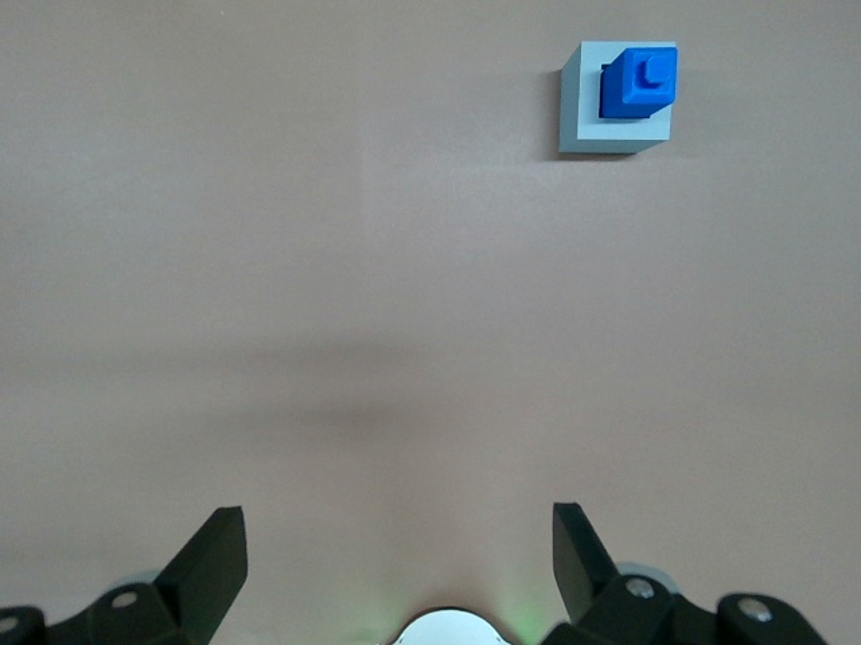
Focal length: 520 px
Quick one: is the small pale screw at [123, 599] leftward of the tool tip? (Y/N) Y
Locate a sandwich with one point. not in the image
